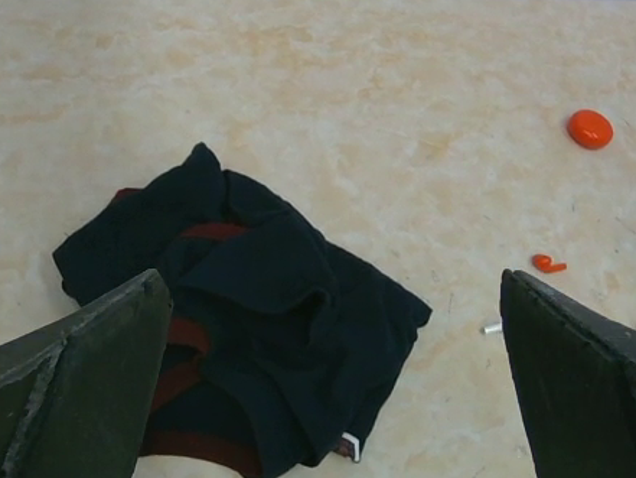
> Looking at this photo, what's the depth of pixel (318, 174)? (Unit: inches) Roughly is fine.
Approximately 20 inches
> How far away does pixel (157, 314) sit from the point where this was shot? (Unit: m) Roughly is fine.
Approximately 0.14 metres
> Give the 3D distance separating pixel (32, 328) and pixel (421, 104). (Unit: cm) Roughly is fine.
Approximately 41 centimetres
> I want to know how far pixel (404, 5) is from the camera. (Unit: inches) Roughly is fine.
Approximately 27 inches
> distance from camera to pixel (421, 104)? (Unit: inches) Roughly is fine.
Approximately 23 inches
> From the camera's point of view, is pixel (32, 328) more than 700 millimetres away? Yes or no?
No
